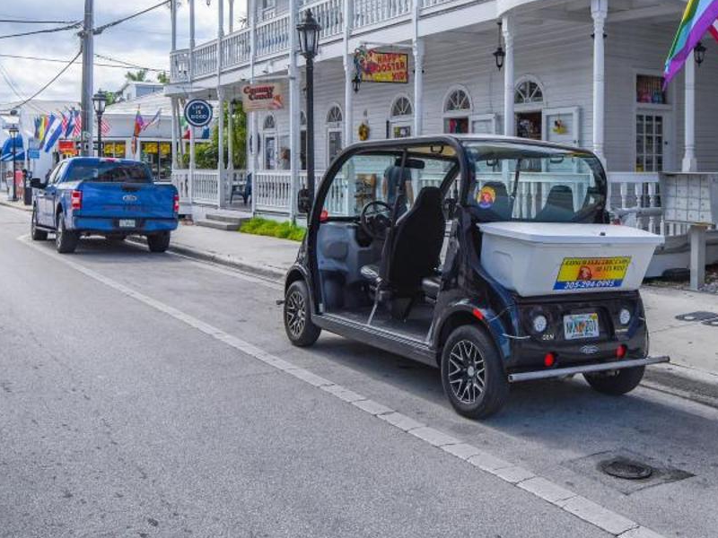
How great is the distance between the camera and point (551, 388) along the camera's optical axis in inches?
273

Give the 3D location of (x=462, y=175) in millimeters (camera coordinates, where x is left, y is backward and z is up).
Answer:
(-748, -6196, 677)

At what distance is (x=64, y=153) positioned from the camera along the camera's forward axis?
44.2 meters

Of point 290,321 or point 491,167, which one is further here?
point 290,321

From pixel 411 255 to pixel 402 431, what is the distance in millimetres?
1719

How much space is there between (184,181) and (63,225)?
11427 millimetres

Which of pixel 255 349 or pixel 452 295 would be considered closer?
pixel 452 295

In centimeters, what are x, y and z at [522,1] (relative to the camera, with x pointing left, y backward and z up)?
(-236, -1216, 386)

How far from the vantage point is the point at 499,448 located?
5447 millimetres

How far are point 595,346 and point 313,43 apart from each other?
9981mm

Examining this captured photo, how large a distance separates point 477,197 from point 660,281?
6464mm

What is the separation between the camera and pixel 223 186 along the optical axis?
86.5 ft

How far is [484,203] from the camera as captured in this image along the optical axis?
244 inches

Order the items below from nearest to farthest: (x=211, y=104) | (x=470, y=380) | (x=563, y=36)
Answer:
(x=470, y=380)
(x=563, y=36)
(x=211, y=104)

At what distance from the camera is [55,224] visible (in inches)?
759

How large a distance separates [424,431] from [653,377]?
7.79ft

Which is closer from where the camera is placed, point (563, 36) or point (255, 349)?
point (255, 349)

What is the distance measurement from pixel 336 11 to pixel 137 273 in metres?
7.75

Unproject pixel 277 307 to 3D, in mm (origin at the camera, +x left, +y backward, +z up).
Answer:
(943, -11084, -420)

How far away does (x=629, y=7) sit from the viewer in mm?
12290

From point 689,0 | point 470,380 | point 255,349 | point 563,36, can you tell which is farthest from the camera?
point 563,36

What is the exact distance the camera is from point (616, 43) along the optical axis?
14.2 meters

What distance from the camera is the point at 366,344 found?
8.35m
